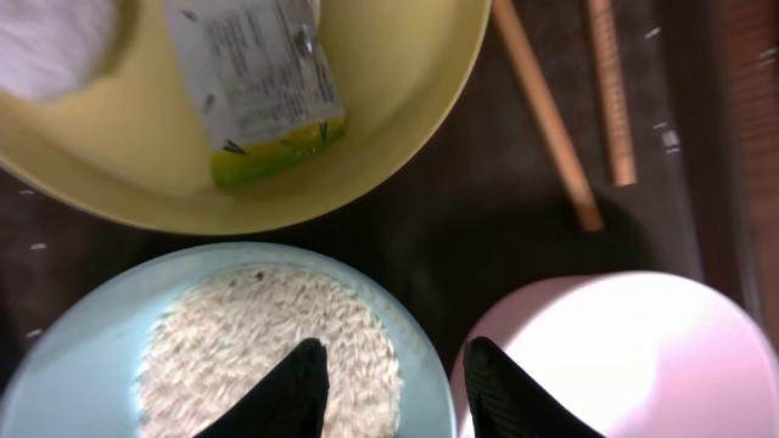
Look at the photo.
**Question:** If I widen the canvas only on the side opposite where the white tissue near (55, 31) lies relative to the gripper, do I extend the left or right edge?
**Answer:** right

**Question:** Splitting the image down the middle and listing items per half, on which half's list, right or left, does the yellow plate near (106, 146) not appear?
**Answer:** right

**Question:** Relative to the white tissue near (55, 31), is a leftward gripper move in the camera view a move away from or toward it?
**Answer:** toward

